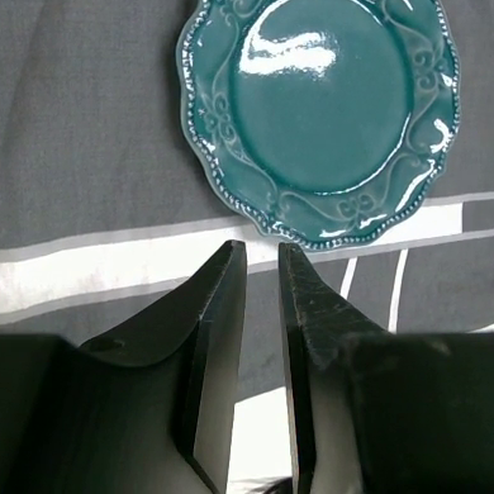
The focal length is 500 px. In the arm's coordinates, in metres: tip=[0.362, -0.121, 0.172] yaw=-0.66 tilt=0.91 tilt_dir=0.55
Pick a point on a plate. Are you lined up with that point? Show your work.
Plate: pixel (318, 57)
Where the gripper would land if it went straight down: (157, 212)
Offset right in the image ~ 0.104 m
Offset up in the image ~ 0.096 m
Image right, in the arm's axes = (cos(yaw), sin(yaw)) = (cos(-0.66), sin(-0.66)) = (0.790, -0.613)
Image up, in the arm's axes = (-sin(yaw), cos(yaw)) = (0.613, 0.790)
Move = offset right * image right + offset up * image up = 0.104 * (0.790, -0.613) + 0.096 * (0.613, 0.790) = (0.141, 0.012) m
New position = tip + move = (0.362, -0.121) + (0.141, 0.012) = (0.503, -0.109) m
Length of the move = sqrt(0.141**2 + 0.012**2) = 0.142 m
Lined up (within 0.02 m)? 0.142 >= 0.02, so no
